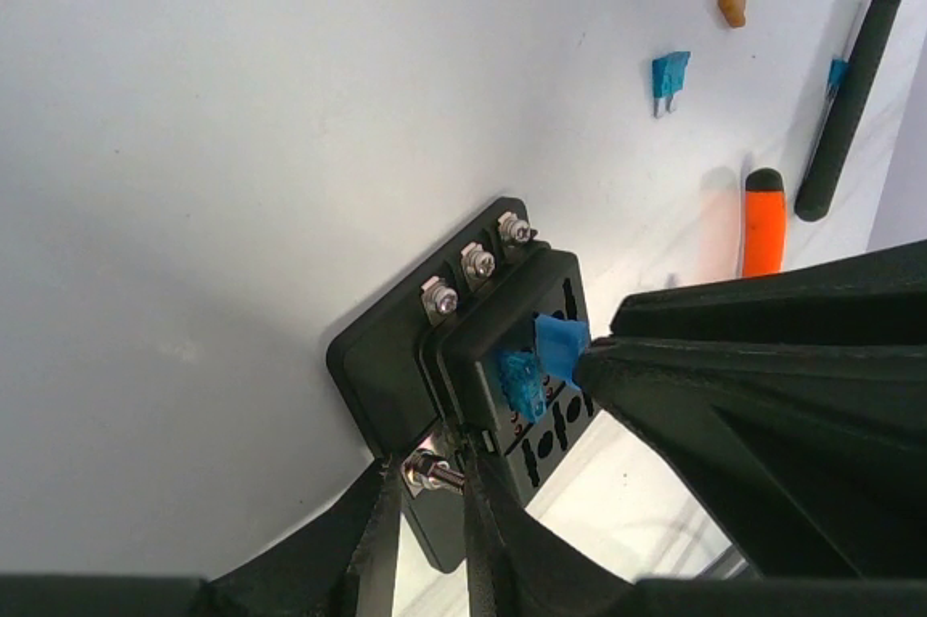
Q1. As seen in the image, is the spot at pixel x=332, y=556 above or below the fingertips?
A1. Below

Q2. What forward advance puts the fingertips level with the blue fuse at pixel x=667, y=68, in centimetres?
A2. 12.9 centimetres

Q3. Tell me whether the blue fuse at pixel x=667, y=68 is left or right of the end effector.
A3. Right

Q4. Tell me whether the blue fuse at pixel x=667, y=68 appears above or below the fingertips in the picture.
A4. Above

